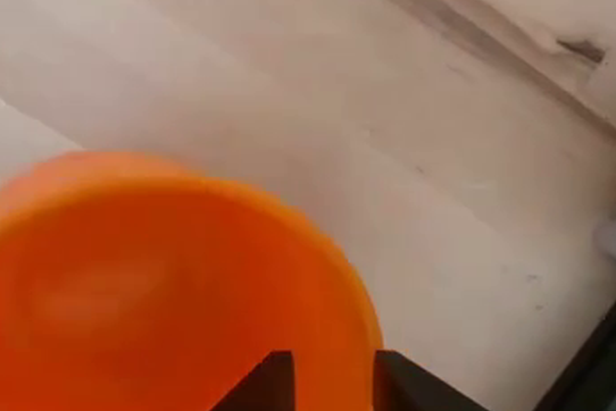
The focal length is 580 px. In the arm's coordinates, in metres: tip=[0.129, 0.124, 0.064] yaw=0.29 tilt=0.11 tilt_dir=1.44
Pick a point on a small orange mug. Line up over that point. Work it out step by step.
Small orange mug: pixel (131, 276)
Where the gripper would land: (341, 372)
Error right in the picture ≈ -0.052 m
Error up in the picture ≈ 0.003 m
Picture right, in the arm's axes = (cos(yaw), sin(yaw)) = (cos(0.29), sin(0.29)) = (0.958, 0.286)
Picture up, in the arm's axes = (-sin(yaw), cos(yaw)) = (-0.286, 0.958)
Move = error right × picture right + error up × picture up = -0.052 × (0.958, 0.286) + 0.003 × (-0.286, 0.958) = (-0.051, -0.012) m
Goal = tip + move = (0.129, 0.124) + (-0.051, -0.012) = (0.078, 0.112) m
Length of the move = √((-0.051)² + (-0.012)²) = 0.052 m
Lined up before moving (within 0.02 m)? 0.052 ≥ 0.02, so no
